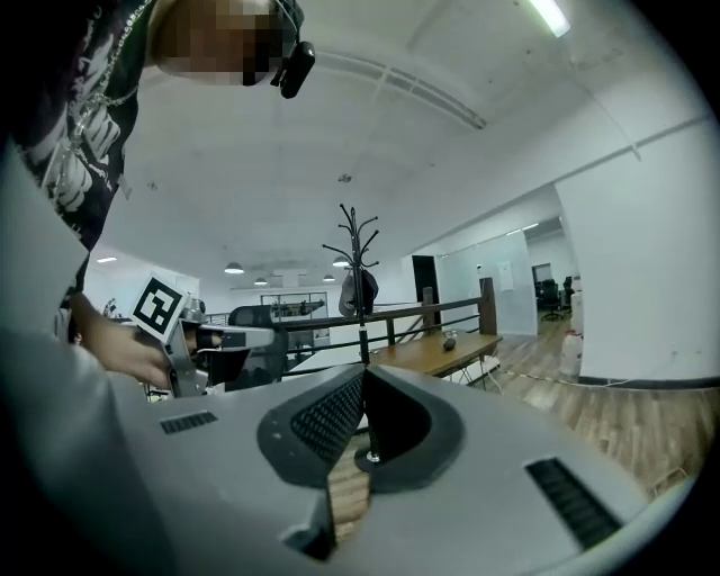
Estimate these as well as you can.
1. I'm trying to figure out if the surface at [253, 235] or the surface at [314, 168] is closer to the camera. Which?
the surface at [314, 168]
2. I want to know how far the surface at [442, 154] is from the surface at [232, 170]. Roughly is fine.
12 feet
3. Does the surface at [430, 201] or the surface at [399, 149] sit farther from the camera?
the surface at [430, 201]
